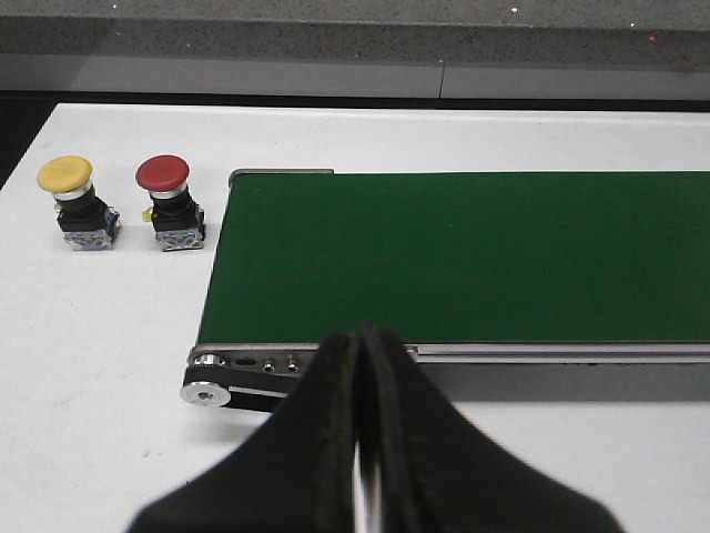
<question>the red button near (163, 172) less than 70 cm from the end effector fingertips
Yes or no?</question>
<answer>Yes</answer>
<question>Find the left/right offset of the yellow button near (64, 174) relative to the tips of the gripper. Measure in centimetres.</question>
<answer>20.9 cm to the left</answer>
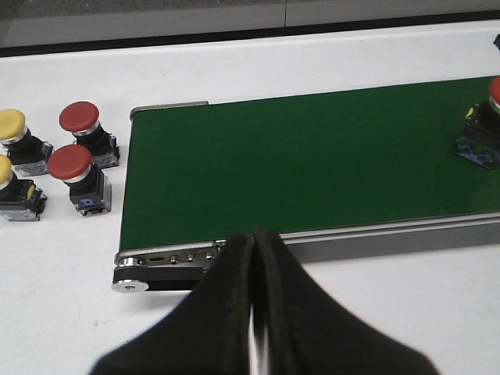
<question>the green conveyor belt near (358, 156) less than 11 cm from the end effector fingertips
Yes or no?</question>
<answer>No</answer>
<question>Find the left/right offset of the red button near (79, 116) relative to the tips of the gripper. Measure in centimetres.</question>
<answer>16.3 cm to the left</answer>
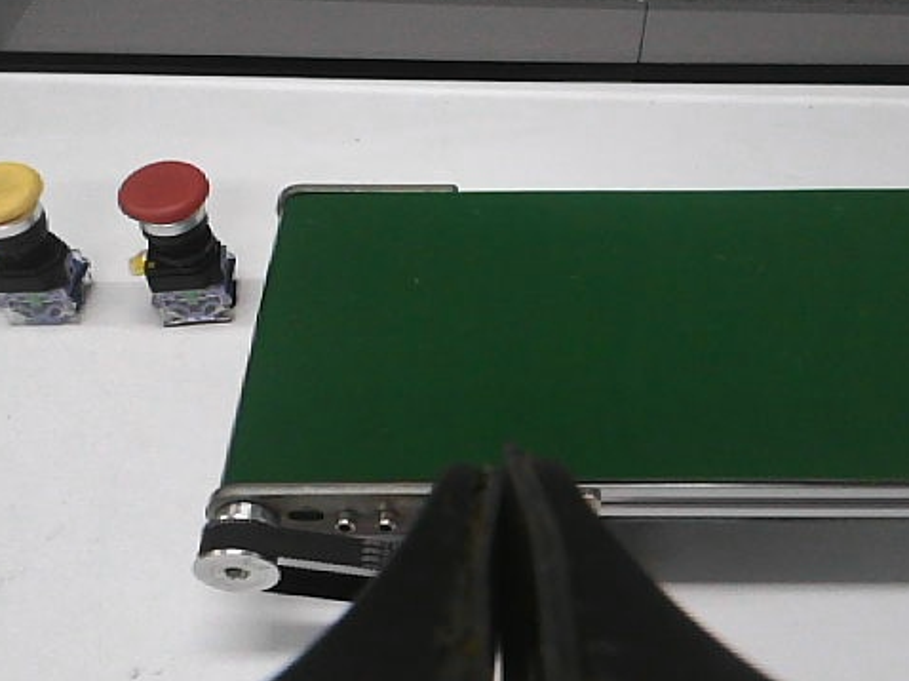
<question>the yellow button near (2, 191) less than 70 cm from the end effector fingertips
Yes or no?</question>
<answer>Yes</answer>
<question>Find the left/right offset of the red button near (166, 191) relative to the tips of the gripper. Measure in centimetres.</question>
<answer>13.8 cm to the left</answer>
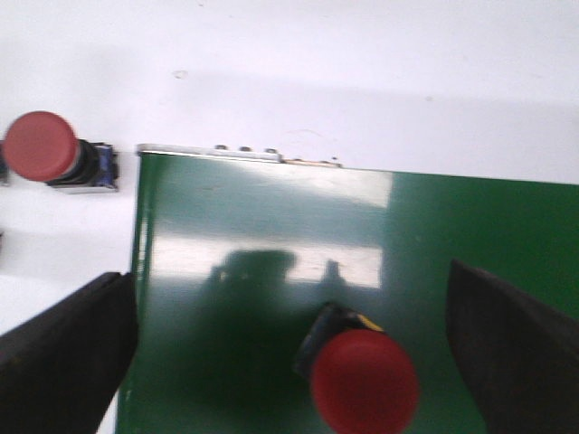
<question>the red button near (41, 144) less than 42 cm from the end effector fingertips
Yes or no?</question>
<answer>Yes</answer>
